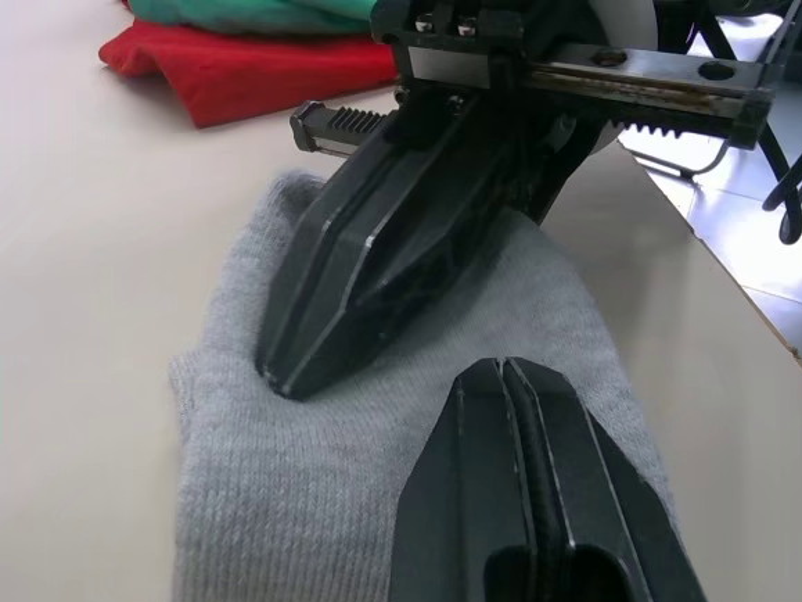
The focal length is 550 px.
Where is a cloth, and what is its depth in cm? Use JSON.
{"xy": [291, 488], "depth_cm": 7.9}
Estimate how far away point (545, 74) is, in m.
0.120
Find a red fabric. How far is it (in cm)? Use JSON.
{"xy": [226, 76], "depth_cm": 23.3}
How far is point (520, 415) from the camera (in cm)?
7.4
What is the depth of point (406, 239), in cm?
10.8
